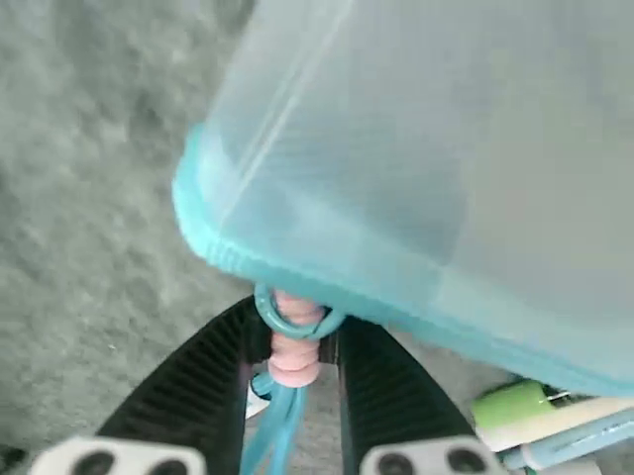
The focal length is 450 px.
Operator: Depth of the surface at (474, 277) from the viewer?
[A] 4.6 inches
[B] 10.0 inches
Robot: A
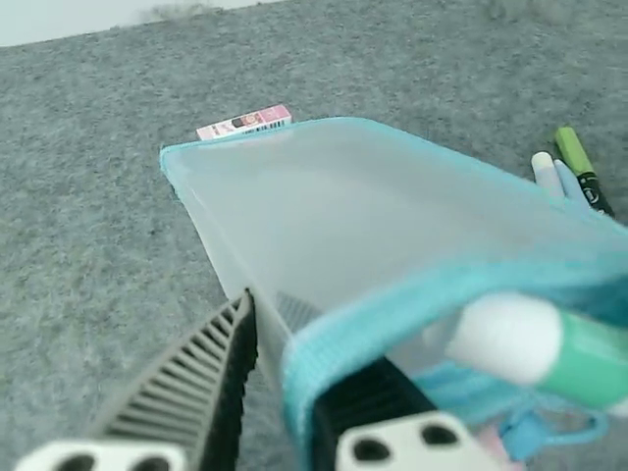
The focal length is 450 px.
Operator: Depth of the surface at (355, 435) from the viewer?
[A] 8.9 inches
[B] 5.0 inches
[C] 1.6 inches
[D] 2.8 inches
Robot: D
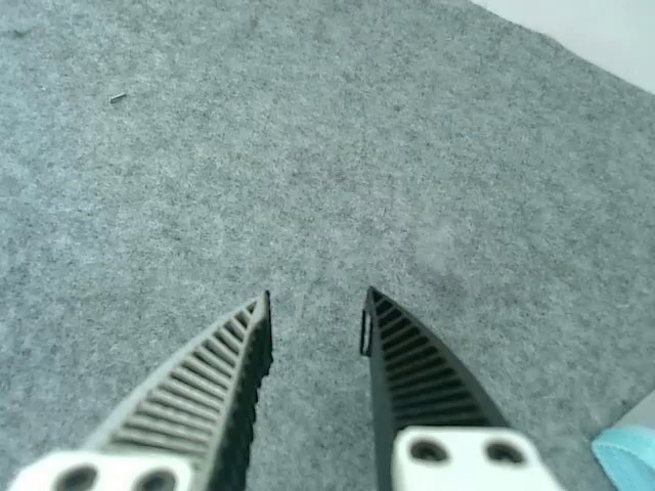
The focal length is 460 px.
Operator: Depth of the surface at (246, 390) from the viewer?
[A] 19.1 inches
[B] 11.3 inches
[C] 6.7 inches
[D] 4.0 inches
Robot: D
